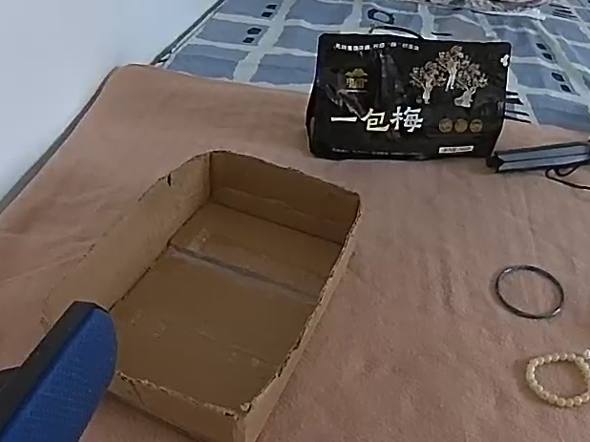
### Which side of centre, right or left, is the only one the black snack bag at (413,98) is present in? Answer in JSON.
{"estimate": "right"}

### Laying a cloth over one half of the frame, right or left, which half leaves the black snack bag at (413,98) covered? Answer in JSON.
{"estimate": "right"}

